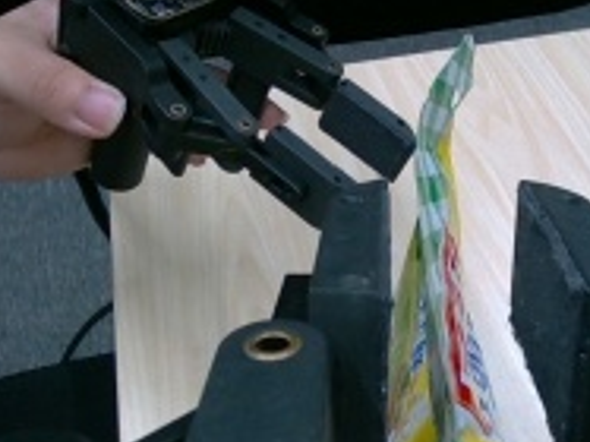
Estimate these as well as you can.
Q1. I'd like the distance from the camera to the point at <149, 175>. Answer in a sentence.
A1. The point at <149, 175> lies at roughly 0.433 metres from the camera.

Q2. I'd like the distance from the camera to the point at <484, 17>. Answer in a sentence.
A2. The point at <484, 17> lies at roughly 1.382 metres from the camera.

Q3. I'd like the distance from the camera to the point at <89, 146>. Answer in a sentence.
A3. The point at <89, 146> lies at roughly 0.323 metres from the camera.

